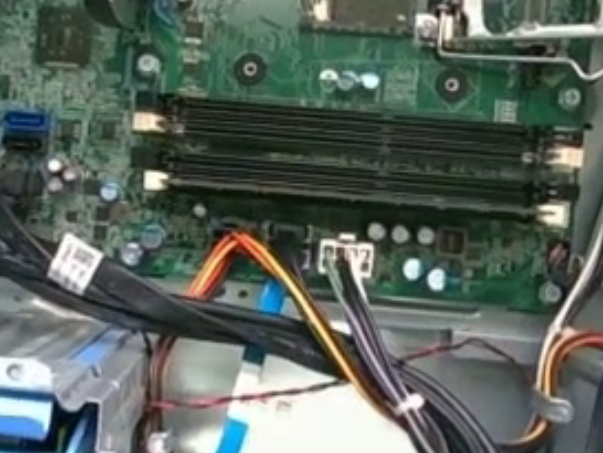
[INFO] the spot at pixel x=195, y=16 camera range: 33.0 cm
[INFO] dist the spot at pixel x=146, y=87 to the spot at pixel x=195, y=16: 3.2 cm
[INFO] camera depth of the spot at pixel x=336, y=184: 32.0 cm
[INFO] depth to the spot at pixel x=146, y=87: 32.8 cm
[INFO] est. distance the spot at pixel x=336, y=184 to the spot at pixel x=573, y=100: 9.3 cm
[INFO] the spot at pixel x=573, y=100 depth from viewpoint: 33.6 cm
[INFO] est. distance the spot at pixel x=462, y=93 to the spot at pixel x=272, y=1: 7.9 cm
